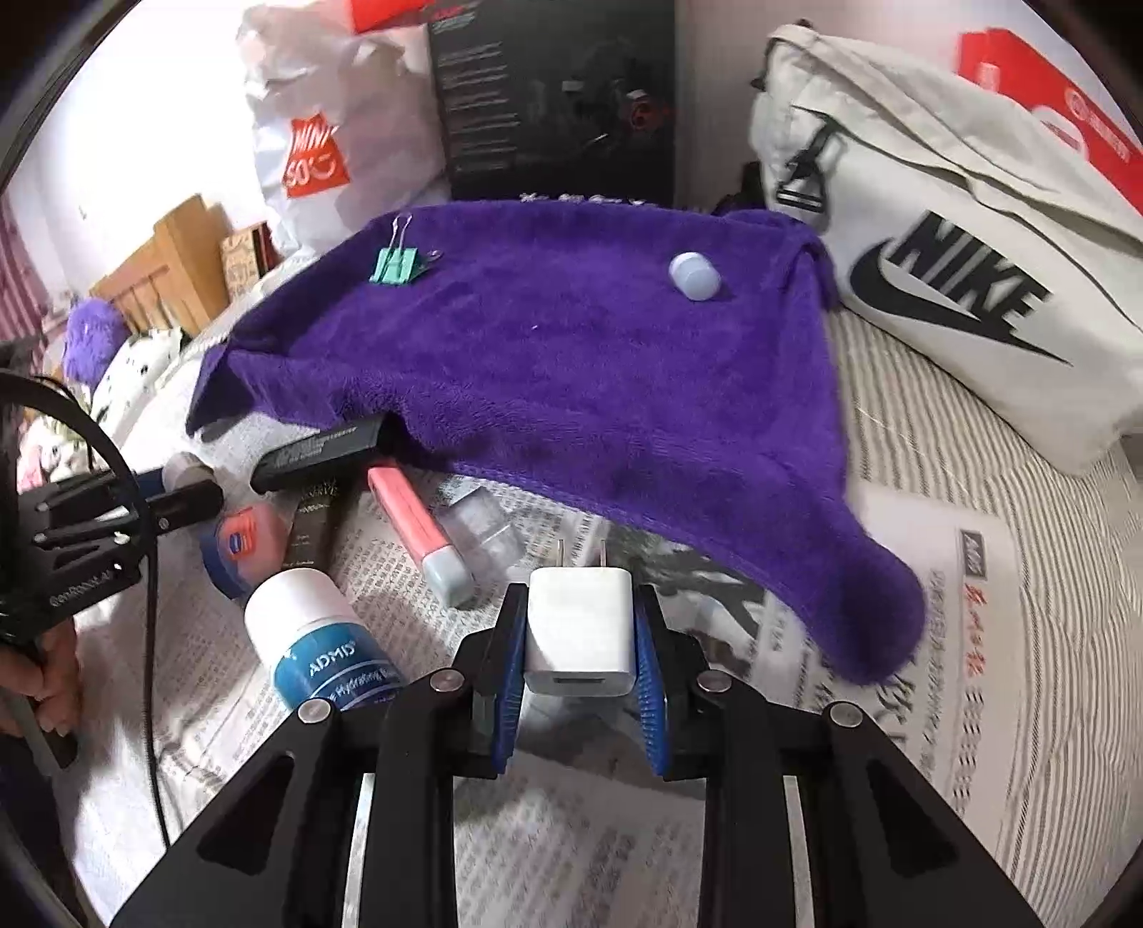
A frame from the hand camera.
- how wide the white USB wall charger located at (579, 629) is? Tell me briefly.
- About 0.025 meters.
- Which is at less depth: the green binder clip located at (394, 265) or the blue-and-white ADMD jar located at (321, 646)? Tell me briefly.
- Should be the blue-and-white ADMD jar.
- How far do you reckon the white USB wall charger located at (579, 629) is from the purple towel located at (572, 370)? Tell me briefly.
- 0.126 meters or so.
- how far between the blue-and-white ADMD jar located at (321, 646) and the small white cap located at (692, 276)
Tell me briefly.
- About 0.235 meters, straight-line.
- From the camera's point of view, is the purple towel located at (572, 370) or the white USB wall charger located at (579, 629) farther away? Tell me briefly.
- Probably the purple towel.
